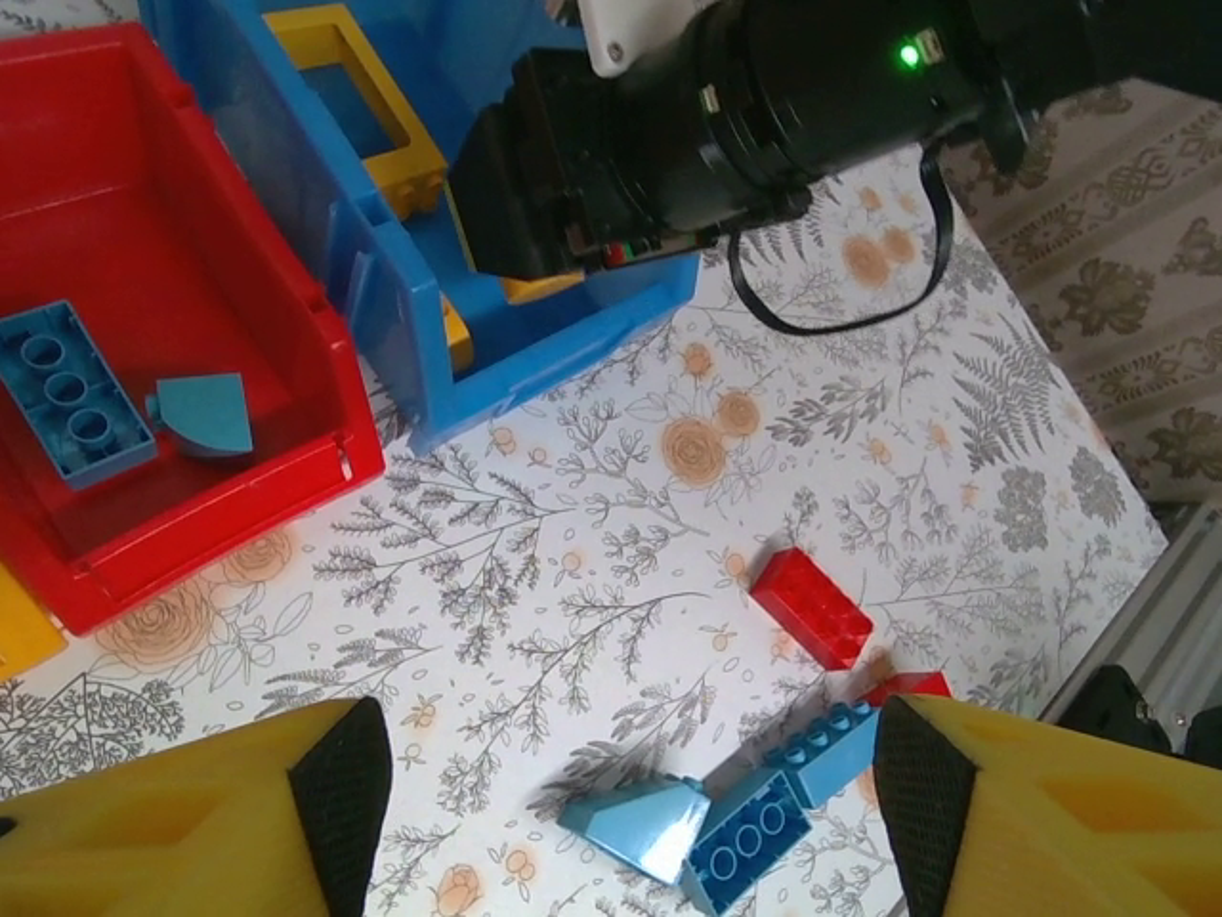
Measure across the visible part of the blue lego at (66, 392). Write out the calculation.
True size: about 6.5 cm
Opposite edges: (17, 314), (117, 472)
Apparent size = sqrt((117 - 17)^2 + (472 - 314)^2) = 187 px
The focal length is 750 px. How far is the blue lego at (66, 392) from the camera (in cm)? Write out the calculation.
Depth = focal length * true size / apparent size = 750 * 6.5 / 187 = 26.1 cm
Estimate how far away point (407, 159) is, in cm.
34.5
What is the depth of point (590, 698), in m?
0.344
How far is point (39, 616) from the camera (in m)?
0.233
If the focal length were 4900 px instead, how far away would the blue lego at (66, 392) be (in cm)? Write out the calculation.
Depth = focal length * true size / apparent size = 4900 * 6.5 / 187 = 170.3 cm
